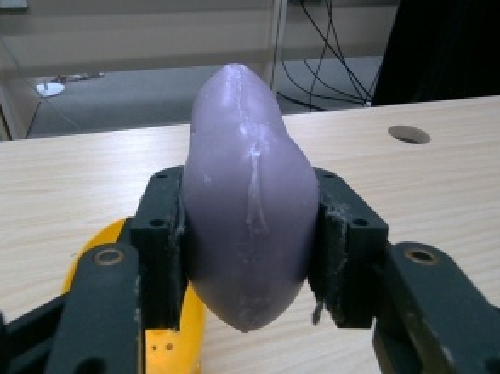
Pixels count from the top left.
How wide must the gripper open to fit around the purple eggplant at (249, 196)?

roughly 1.2 inches

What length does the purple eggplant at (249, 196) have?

roughly 2.7 inches

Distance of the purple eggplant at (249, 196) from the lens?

roughly 2.9 inches

